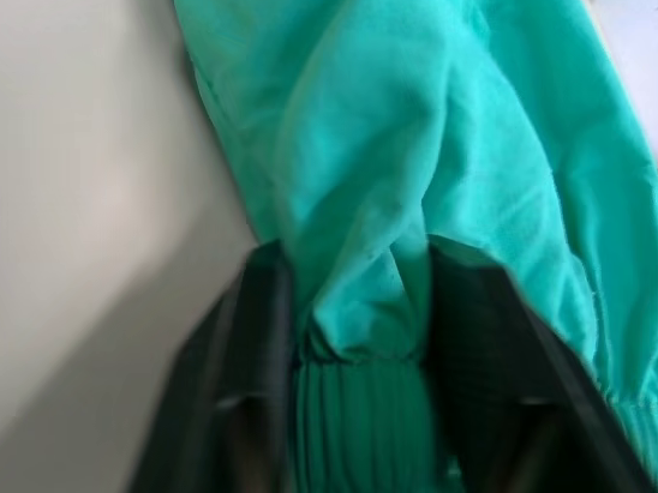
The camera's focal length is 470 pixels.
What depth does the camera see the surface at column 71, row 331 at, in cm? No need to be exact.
8 centimetres

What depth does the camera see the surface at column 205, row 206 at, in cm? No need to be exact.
10 centimetres

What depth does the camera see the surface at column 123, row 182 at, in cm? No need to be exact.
9 centimetres

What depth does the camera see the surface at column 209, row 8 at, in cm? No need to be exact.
9 centimetres

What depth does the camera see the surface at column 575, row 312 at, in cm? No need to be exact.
12 centimetres

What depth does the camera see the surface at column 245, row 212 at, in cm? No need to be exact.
11 centimetres

